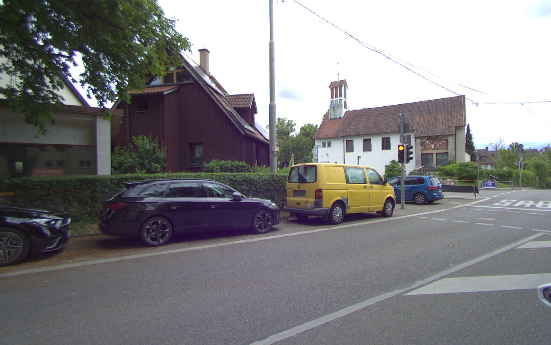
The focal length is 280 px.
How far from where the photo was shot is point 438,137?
43810 mm

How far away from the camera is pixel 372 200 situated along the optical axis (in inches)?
410

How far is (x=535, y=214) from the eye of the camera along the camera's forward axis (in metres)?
10.7

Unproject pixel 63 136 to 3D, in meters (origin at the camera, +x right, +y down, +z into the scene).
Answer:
(-8.91, -1.54, 11.78)

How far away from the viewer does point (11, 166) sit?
1464 centimetres

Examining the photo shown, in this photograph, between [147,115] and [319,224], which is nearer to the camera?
[319,224]

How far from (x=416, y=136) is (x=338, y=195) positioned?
41.3m

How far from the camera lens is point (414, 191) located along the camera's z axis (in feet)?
53.4

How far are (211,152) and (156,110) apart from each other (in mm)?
3648

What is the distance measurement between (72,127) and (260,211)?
31.7 feet

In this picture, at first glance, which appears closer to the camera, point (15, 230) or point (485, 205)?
point (15, 230)

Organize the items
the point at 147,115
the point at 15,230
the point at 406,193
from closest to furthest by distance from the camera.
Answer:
the point at 15,230
the point at 147,115
the point at 406,193

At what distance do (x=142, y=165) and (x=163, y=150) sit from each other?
1309 mm

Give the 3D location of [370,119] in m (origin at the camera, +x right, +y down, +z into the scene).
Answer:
(17.43, -9.91, 52.93)

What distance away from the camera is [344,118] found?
187ft

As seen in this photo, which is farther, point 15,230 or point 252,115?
point 252,115

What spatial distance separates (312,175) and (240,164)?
7218 mm

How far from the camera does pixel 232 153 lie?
1607 centimetres

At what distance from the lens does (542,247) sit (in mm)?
5971

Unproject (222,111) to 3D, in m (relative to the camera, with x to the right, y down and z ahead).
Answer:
(-3.16, -3.46, 16.11)

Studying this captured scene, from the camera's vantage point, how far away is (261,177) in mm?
10571

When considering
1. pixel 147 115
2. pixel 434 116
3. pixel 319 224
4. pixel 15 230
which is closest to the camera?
pixel 15 230

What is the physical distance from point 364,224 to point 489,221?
4.21m
